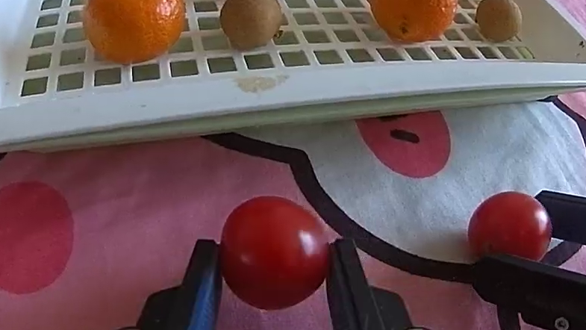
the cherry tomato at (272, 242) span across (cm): 2.7
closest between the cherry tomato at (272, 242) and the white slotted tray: cherry tomato
